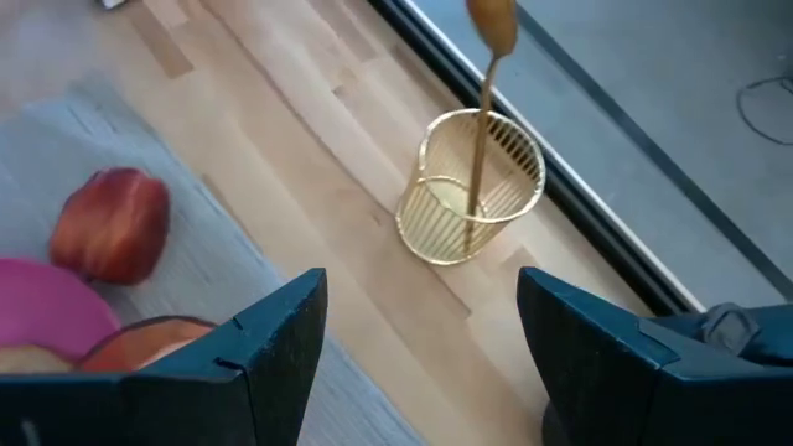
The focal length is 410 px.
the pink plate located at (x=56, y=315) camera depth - 272 mm
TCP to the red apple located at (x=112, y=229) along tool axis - 134 mm
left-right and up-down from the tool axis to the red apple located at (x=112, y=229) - left: 183 mm and down: 35 mm
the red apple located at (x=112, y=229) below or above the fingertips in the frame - above
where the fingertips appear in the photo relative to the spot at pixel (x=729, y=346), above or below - above
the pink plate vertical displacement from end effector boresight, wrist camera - down: 97 mm
